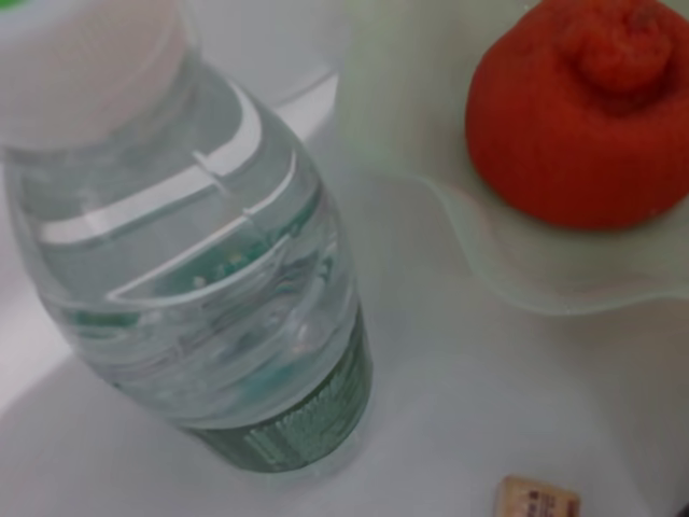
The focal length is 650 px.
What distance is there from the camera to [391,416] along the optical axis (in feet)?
0.717

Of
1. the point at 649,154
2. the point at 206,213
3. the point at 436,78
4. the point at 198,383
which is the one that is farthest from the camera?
the point at 436,78

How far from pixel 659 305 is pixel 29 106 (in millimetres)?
214

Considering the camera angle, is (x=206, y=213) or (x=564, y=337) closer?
(x=206, y=213)

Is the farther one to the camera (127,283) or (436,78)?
(436,78)

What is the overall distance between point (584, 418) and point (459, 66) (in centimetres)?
14.6

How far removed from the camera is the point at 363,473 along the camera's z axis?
0.691 ft

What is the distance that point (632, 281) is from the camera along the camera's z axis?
23.2 cm

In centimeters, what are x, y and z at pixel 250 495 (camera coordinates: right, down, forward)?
(-3.3, 7.6, 21.1)

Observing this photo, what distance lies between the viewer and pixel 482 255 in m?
0.243

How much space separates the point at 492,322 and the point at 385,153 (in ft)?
0.272

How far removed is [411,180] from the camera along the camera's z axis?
26.1cm

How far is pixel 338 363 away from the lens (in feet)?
0.481

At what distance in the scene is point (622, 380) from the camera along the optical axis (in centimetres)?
21.7

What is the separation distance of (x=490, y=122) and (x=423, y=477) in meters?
0.121

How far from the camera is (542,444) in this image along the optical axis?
0.210 metres

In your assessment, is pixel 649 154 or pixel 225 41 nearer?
pixel 649 154

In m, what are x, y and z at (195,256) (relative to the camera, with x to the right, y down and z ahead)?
(-0.024, 0.000, 0.099)

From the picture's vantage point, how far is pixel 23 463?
22.2cm

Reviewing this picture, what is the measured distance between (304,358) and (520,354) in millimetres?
116

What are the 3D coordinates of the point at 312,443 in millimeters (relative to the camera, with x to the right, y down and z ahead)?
(-10, 48, 169)

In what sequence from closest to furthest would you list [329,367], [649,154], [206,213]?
[206,213], [329,367], [649,154]

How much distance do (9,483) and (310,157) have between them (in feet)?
0.508
